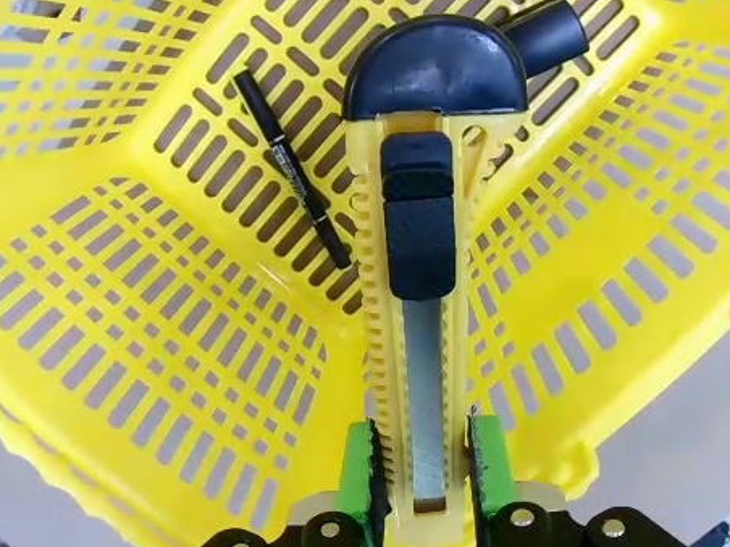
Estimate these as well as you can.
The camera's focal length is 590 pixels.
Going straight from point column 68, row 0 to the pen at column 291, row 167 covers 6 inches.
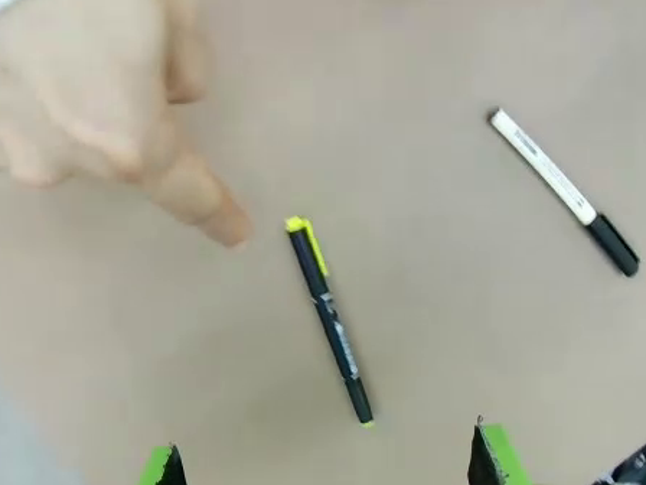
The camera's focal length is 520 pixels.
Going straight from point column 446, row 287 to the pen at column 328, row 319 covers 3 inches.
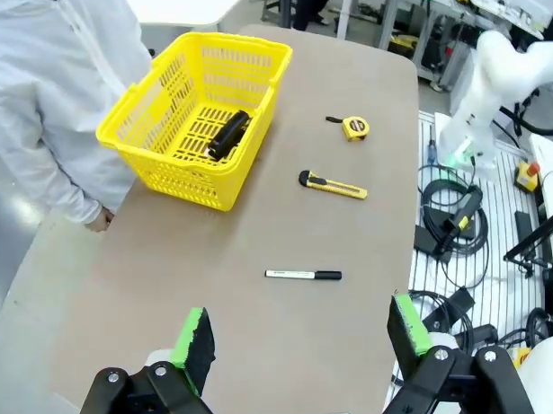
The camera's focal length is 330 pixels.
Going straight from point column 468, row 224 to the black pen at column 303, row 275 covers 20 inches.
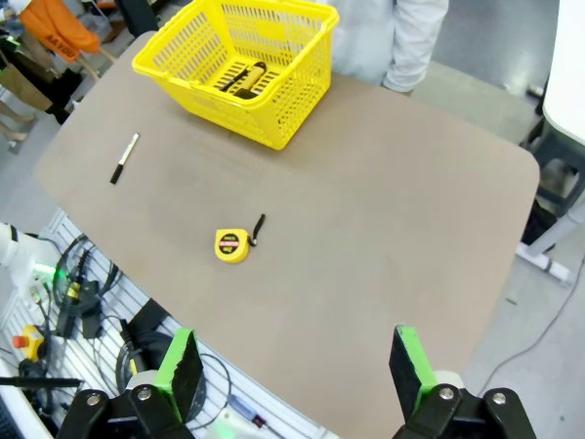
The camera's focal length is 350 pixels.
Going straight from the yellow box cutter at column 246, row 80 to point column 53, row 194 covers 23 inches.
